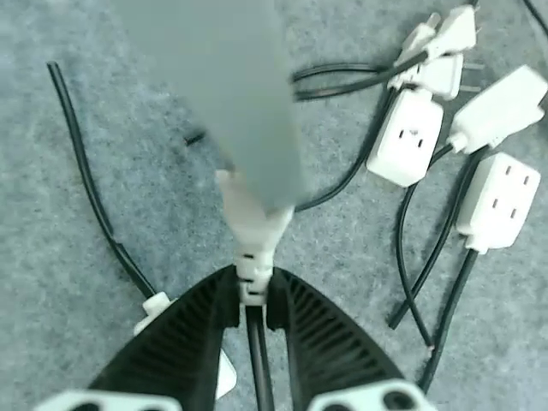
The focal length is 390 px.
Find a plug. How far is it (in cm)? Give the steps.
Position in the image: (503, 187)
Edges: (478, 251), (514, 159)
Apparent size = sqrt((514 - 478)^2 + (251 - 159)^2) = 99 px
Actual size ≈ 5.7 cm
Depth = focal length * actual size / apparent size = 390 * 5.7 / 99 = 22.5 cm
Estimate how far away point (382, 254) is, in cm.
21.7
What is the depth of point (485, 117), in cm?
21.6
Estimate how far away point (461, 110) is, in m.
0.221
